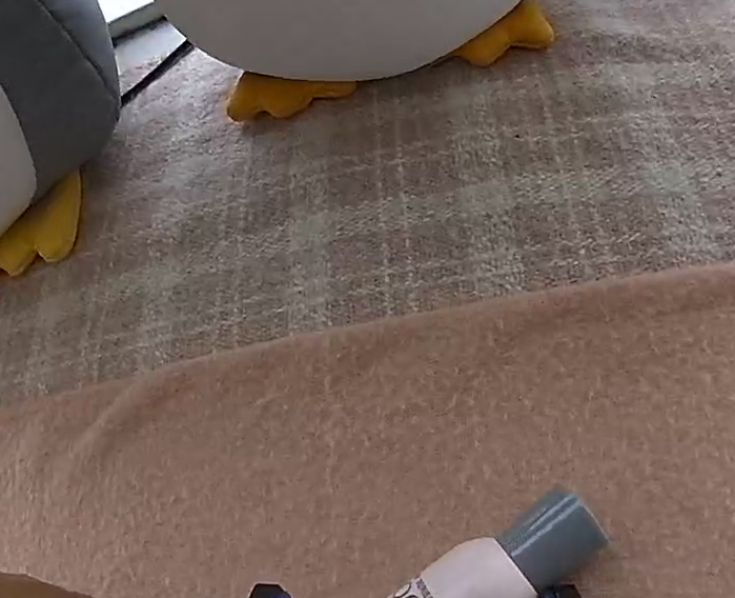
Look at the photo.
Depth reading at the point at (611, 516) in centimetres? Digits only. 11.8
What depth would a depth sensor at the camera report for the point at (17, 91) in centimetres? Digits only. 17.9
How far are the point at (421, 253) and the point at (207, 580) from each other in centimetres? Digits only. 9.6
